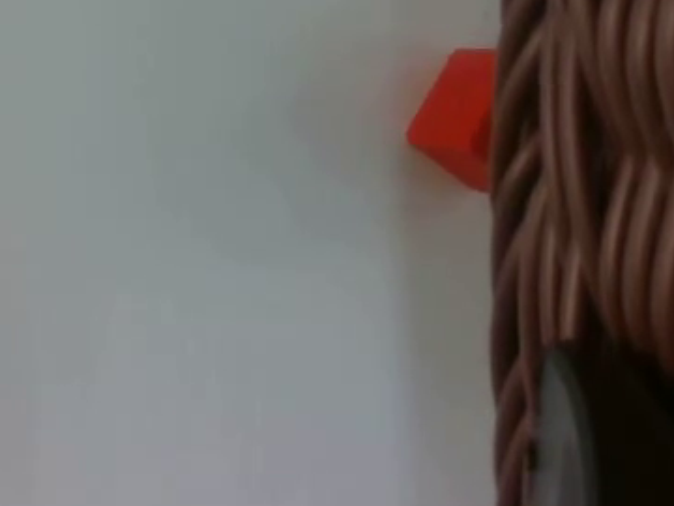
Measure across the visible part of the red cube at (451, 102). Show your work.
True span ~ 3.3 cm
Edges: (448, 173), (454, 53)
Span in pixels = sqrt((454 - 448)**2 + (173 - 53)**2) = 120 px
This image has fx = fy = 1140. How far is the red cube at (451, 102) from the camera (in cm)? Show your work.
Distance = focal length * true span / span in pixels = 1140 * 3.3 / 120 = 31.4 cm
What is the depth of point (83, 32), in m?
0.284
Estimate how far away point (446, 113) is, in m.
0.308
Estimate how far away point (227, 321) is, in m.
0.299
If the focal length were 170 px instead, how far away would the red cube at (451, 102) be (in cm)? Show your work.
Distance = focal length * true span / span in pixels = 170 * 3.3 / 120 = 4.7 cm
